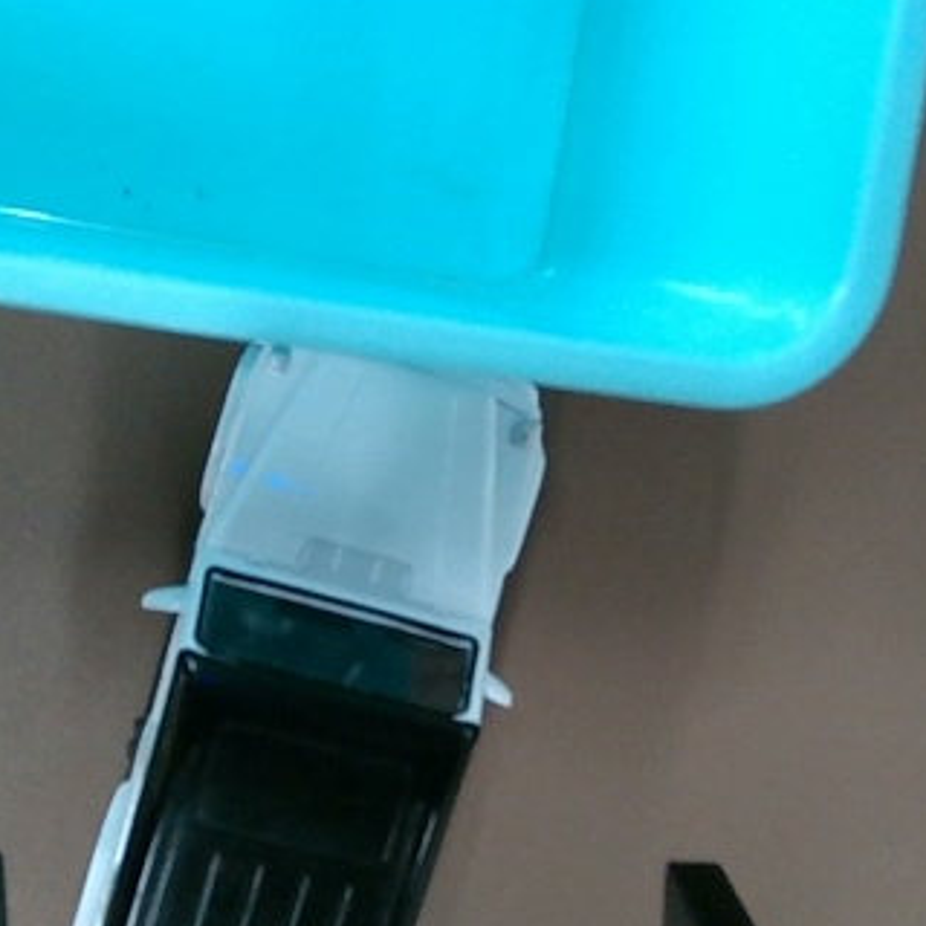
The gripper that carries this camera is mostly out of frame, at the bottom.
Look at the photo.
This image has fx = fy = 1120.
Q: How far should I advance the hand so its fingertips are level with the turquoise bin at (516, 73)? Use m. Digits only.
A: 0.041
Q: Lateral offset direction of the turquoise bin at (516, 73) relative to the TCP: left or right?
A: right
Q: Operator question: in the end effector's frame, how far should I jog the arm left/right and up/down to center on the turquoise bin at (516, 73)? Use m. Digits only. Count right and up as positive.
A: [0.028, 0.125]
